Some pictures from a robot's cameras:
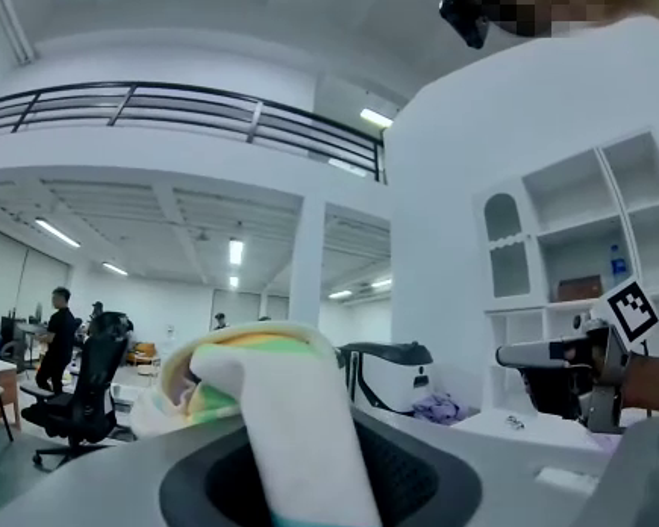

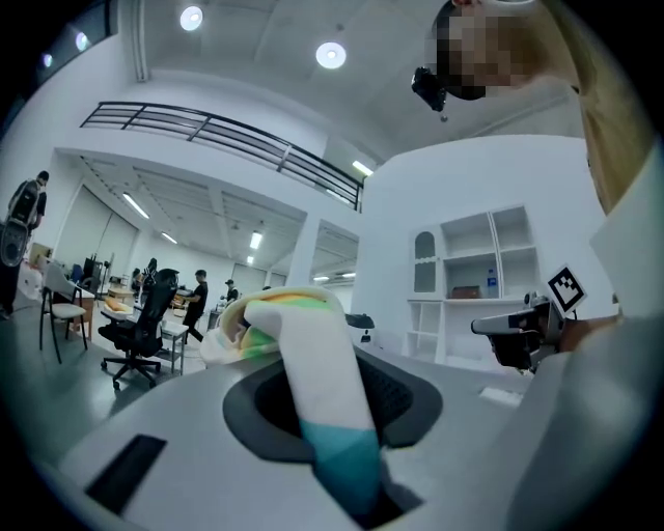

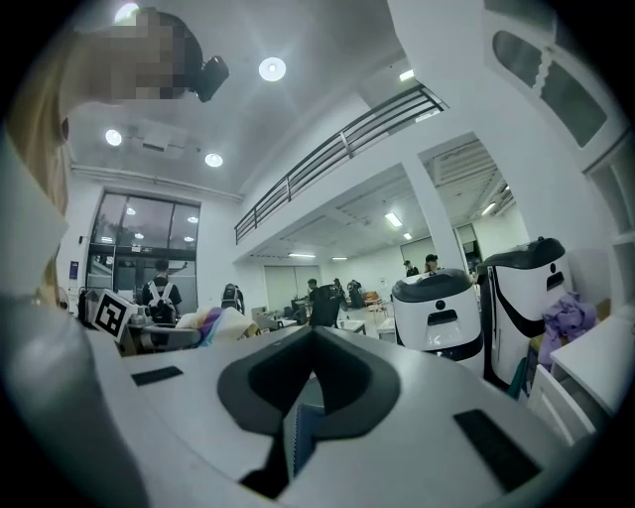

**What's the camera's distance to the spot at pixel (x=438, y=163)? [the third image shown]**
It's 5.3 feet away.

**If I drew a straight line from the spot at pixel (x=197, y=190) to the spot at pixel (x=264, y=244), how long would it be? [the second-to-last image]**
About 7.7 feet apart.

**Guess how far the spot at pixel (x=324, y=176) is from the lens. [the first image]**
The camera is 7.7 feet from the spot at pixel (x=324, y=176).

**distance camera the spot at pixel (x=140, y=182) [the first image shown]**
6.2 feet from the camera.

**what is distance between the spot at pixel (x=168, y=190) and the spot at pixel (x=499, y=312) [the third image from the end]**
~10.4 feet

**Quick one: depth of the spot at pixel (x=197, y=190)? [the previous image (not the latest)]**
The depth is 7.1 feet.

